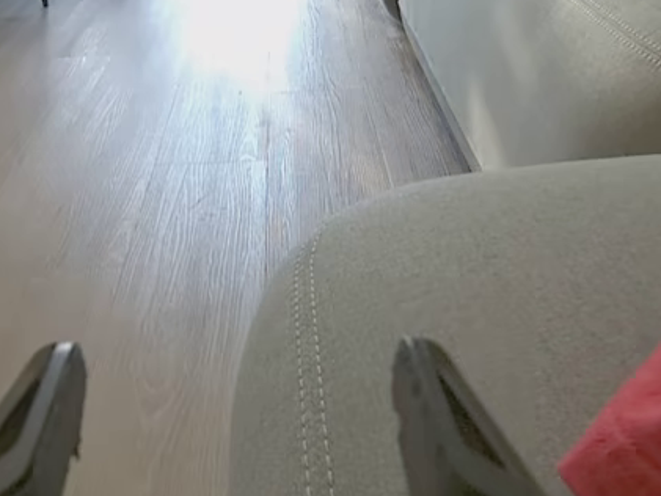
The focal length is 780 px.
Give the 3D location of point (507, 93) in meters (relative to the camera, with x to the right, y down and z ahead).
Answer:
(0.169, -0.150, 0.780)

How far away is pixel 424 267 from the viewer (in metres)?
0.319

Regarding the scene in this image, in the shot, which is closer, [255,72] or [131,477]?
[131,477]

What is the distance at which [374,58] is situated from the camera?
1.566 m

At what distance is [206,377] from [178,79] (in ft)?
2.934

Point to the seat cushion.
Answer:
(452,335)

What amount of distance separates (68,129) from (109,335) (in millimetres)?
619

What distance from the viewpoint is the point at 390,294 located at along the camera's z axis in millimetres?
310

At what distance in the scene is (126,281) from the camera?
0.919 metres

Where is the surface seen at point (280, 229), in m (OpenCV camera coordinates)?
(-0.067, -0.023, 1.011)

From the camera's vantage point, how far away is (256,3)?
77.66 inches

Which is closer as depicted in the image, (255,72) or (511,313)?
(511,313)

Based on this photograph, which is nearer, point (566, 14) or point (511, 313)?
point (511, 313)

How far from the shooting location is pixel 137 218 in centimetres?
105.0

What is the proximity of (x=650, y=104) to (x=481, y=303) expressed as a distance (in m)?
0.349

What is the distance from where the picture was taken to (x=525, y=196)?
35.4 cm

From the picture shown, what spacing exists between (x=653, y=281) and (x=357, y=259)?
113mm

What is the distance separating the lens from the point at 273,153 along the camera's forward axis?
1.218 meters
